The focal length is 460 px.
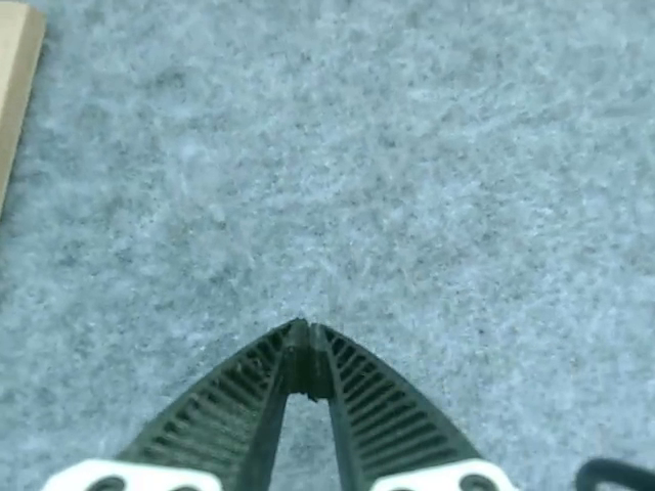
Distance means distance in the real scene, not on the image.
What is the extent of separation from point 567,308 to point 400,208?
2.16 inches

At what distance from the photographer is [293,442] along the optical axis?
130 mm

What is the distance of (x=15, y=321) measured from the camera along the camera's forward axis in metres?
0.14

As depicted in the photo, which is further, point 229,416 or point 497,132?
point 497,132

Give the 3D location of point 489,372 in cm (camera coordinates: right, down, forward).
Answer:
(4.2, 3.5, 13.0)

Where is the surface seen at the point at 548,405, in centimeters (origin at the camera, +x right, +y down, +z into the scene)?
(5.7, 4.4, 12.7)

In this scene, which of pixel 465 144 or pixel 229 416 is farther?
pixel 465 144

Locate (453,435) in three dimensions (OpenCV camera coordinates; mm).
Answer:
(21, 35, 86)

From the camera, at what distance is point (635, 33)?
0.457 feet

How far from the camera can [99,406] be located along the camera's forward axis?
13.6cm

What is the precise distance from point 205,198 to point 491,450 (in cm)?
11.0

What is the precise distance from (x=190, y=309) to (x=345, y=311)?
46mm

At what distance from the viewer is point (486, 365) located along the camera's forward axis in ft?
0.43

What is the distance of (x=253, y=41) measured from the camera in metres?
0.15

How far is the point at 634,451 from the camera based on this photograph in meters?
0.12

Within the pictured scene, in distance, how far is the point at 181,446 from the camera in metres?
0.08

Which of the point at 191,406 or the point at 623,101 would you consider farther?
the point at 623,101

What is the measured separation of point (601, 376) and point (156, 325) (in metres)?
0.13

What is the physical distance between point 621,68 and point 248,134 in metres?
0.12

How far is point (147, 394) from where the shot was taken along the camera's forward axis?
136 mm
